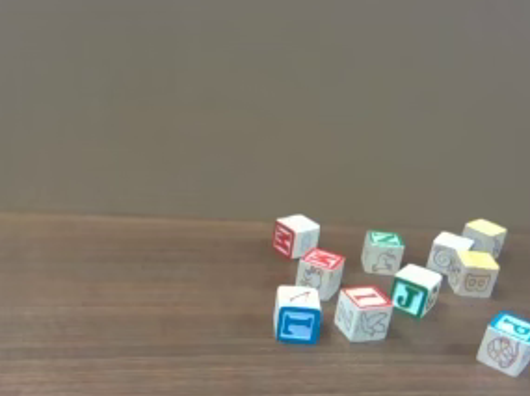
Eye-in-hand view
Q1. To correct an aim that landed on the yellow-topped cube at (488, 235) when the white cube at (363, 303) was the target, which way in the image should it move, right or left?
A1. left

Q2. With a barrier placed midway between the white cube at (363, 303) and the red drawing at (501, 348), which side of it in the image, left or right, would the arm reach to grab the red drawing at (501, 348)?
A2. right

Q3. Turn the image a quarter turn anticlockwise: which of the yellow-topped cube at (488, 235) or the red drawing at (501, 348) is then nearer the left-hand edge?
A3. the yellow-topped cube

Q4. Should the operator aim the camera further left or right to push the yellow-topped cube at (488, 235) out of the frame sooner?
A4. left

